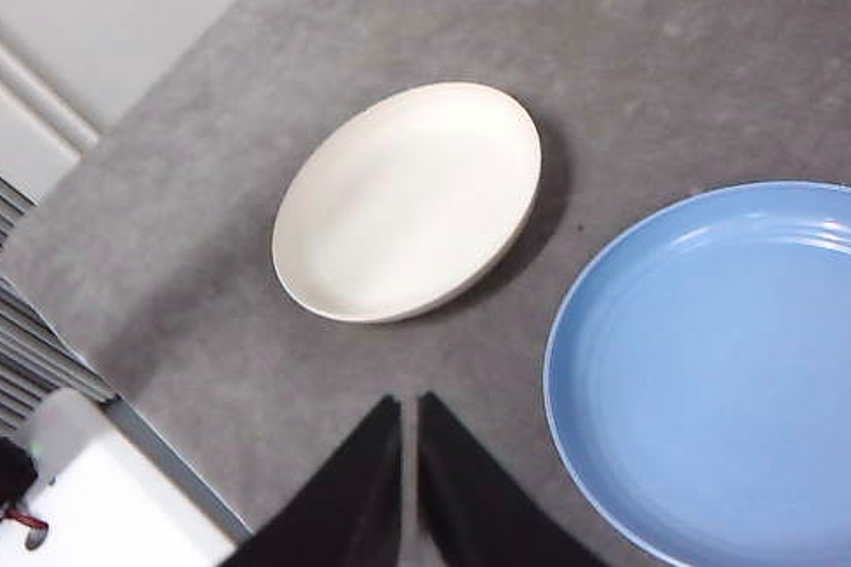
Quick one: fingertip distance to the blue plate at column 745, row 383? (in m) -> Distance is 0.295 metres.
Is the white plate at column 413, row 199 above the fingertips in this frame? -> Yep.
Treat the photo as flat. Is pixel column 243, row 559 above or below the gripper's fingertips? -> Pixel column 243, row 559 appears below the gripper's fingertips in the photo.
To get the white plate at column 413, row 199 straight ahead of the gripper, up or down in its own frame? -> It's down in the gripper's frame.
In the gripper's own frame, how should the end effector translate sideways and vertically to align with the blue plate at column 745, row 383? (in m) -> Shift 0.158 metres right and 0.127 metres down.
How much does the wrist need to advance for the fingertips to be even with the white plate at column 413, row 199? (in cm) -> 41.4 centimetres or so.
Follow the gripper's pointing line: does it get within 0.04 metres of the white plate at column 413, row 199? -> nope
